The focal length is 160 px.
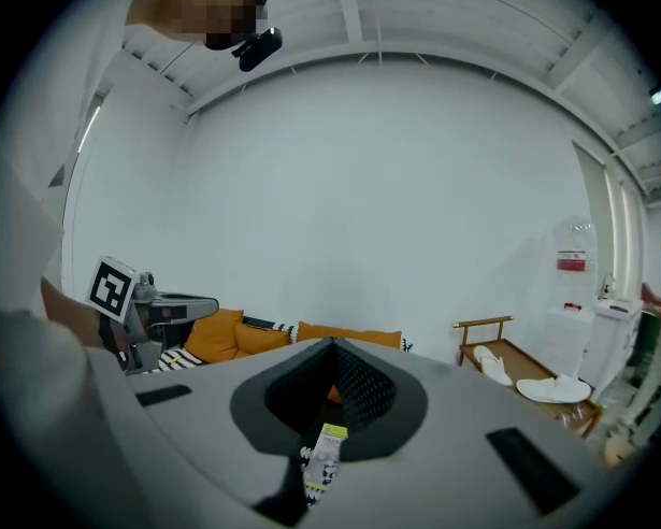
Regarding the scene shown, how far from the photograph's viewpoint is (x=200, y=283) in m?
1.11

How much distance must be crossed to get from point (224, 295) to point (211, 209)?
0.73 meters

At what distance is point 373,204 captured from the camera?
0.95 meters

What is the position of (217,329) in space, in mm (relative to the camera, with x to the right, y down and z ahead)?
(-799, 462, 981)

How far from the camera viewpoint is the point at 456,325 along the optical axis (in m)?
0.74

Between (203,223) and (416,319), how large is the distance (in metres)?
1.75

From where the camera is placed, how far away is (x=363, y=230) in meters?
0.97

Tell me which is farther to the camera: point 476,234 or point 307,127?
point 307,127

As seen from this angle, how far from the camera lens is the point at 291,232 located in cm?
106.3

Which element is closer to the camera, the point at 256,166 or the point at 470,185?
the point at 470,185

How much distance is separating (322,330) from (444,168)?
50.66 inches

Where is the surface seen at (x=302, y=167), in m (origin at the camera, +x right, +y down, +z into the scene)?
(-0.202, -0.690, 1.040)

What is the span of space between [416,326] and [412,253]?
0.45m

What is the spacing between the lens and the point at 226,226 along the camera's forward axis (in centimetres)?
118.3

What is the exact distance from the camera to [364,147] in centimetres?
94.2

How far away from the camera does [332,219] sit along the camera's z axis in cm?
100.7

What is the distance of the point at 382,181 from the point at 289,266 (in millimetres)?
818

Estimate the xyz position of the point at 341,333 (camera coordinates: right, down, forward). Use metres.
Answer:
(0.058, 0.386, 0.862)

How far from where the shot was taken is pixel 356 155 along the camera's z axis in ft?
3.14

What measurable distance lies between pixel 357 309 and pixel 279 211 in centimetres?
83.9

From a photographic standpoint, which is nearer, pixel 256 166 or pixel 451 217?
pixel 451 217
